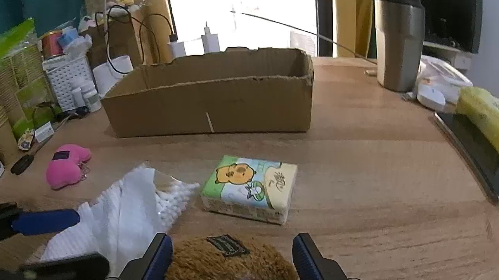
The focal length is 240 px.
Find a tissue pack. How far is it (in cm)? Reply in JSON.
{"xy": [251, 189], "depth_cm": 17.1}
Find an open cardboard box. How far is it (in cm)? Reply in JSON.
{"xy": [212, 99], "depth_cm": 24.2}
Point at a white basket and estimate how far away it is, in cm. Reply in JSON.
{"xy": [67, 79], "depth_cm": 40.4}
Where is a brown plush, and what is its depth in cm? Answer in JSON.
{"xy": [227, 271], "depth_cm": 10.6}
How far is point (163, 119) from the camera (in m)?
0.276
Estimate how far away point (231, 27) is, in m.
1.888
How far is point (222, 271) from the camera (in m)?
0.105
